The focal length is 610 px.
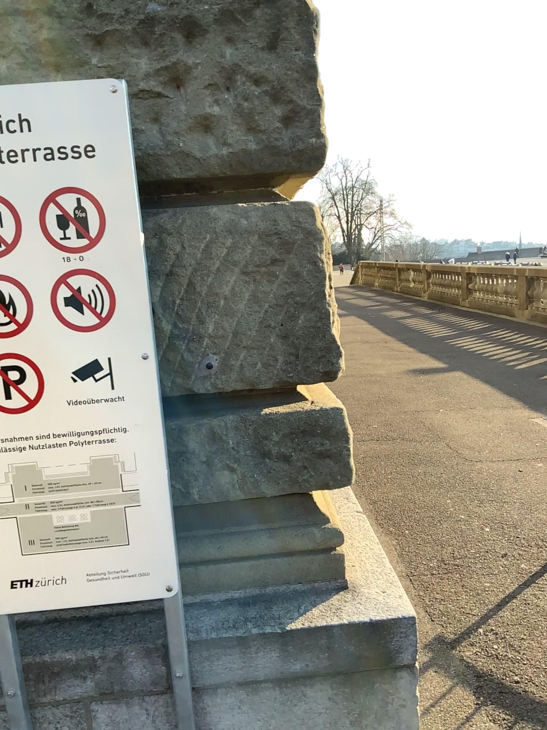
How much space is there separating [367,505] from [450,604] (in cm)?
107

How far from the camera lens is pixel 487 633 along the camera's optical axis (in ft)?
8.28

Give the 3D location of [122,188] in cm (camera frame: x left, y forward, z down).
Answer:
(30, 120, -34)

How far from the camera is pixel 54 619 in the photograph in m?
1.36

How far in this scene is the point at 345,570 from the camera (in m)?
1.68

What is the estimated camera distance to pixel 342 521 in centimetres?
182

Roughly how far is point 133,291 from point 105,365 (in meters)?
0.17

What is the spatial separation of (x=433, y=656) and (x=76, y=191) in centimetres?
219

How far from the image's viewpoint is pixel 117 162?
3.94 feet

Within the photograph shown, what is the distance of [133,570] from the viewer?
1.36 m

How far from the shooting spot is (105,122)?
1217mm

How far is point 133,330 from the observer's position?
125cm

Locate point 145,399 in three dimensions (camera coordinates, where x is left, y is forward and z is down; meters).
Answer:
(0.27, 1.28, 0.09)

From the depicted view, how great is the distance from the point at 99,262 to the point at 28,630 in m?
0.84

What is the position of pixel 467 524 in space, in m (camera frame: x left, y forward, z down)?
(-1.13, 3.51, 0.97)

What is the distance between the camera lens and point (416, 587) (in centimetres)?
291
